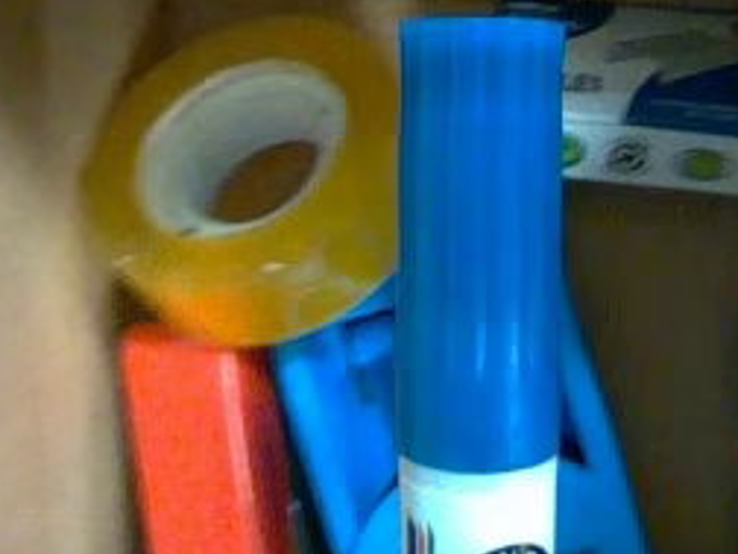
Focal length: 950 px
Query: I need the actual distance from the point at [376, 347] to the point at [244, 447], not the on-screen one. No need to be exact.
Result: Looks like 0.03 m.
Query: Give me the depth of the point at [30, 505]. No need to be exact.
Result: Its depth is about 0.16 m.
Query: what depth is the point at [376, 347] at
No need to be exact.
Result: Roughly 0.17 m.
